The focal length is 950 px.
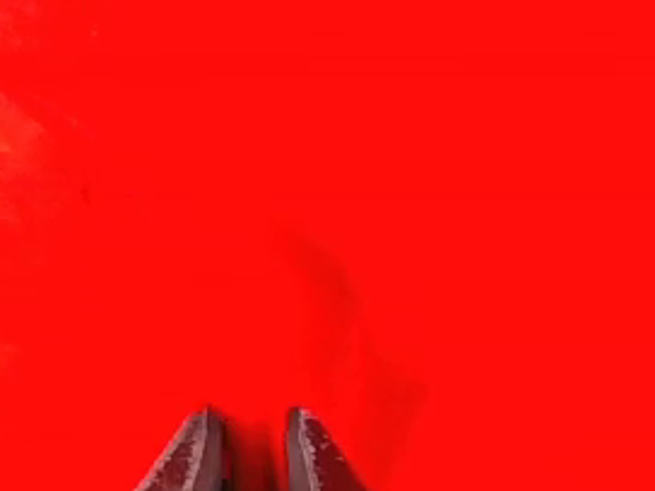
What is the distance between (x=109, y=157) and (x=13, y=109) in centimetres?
2.3

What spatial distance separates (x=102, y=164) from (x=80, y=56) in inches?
0.91

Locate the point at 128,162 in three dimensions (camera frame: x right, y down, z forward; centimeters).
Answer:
(-4.1, -1.7, 19.5)

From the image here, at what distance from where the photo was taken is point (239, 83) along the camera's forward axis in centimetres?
19.6

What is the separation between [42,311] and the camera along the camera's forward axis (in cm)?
19.4

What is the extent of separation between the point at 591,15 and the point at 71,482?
143 millimetres

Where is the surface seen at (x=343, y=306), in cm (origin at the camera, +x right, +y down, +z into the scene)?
(0.3, 1.3, 19.3)

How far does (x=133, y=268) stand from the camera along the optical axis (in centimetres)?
19.4

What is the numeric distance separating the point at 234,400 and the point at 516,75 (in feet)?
0.29

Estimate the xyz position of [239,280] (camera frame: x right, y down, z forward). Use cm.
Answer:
(-1.8, 0.7, 19.3)

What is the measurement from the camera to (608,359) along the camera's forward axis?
0.19 meters

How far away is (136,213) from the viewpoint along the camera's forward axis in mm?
194

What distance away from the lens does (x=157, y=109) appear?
19.6 cm

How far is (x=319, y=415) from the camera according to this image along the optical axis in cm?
19.2

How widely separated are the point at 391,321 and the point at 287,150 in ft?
0.13

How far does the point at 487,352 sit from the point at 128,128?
87mm

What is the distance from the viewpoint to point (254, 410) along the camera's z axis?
0.19 metres

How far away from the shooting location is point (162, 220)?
19.4 cm
